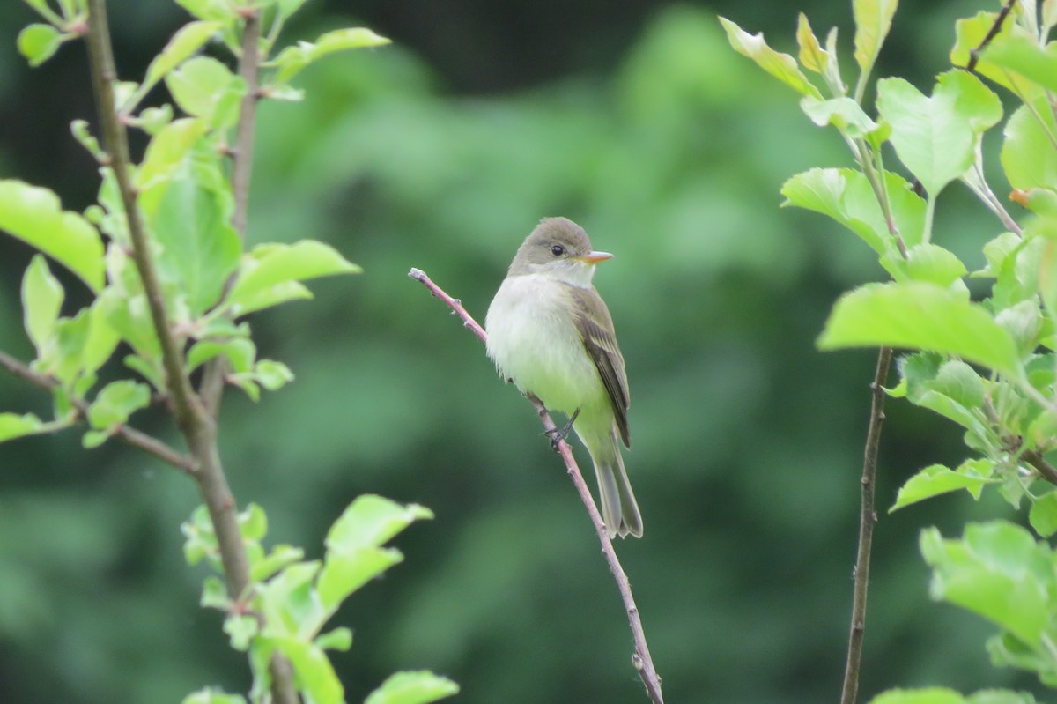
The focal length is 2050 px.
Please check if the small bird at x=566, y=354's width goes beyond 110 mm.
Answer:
No.
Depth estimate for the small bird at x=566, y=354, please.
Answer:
805 mm.
